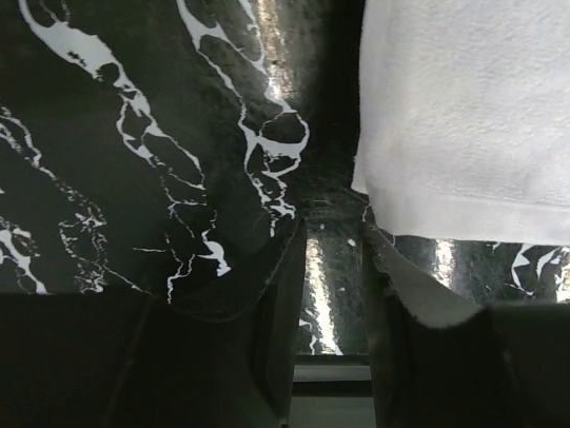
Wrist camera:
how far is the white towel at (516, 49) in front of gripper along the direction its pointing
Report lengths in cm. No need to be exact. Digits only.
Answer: 3
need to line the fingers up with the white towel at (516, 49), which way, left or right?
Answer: right
